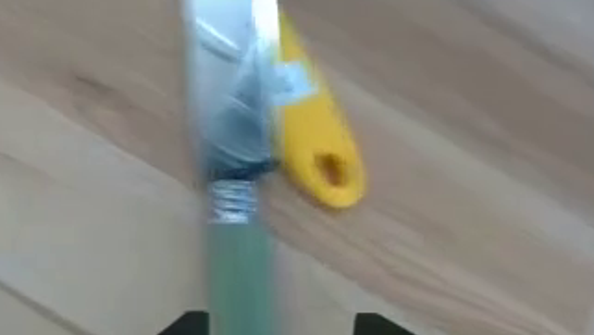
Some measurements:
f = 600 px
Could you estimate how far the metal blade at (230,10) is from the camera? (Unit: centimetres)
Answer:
Approx. 14.9 cm
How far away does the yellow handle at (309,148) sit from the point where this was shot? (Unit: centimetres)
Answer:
Approx. 14.8 cm
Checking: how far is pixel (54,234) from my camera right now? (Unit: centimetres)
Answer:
Approx. 14.4 cm
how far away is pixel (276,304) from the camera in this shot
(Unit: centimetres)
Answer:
Approx. 14.9 cm
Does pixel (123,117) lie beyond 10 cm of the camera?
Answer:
Yes
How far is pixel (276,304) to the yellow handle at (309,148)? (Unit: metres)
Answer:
Approx. 0.039 m
